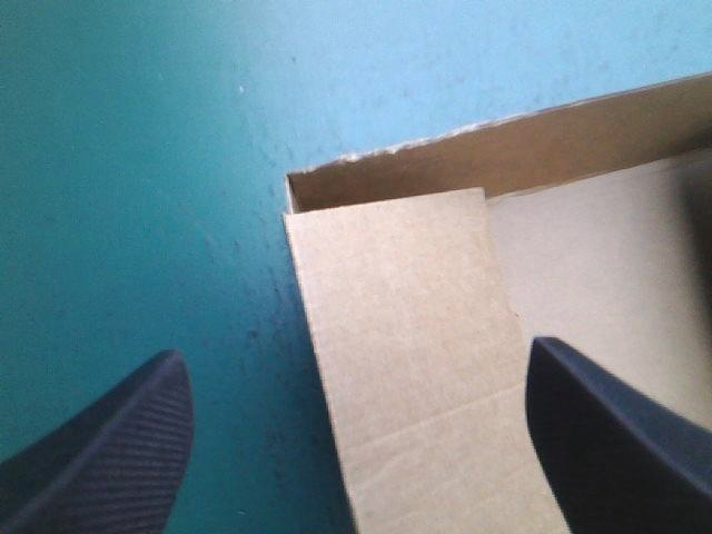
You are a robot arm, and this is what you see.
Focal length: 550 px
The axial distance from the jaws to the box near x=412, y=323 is 9.6 centimetres.
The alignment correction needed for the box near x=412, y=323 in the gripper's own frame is 2.4 centimetres to the right and 3.9 centimetres down.
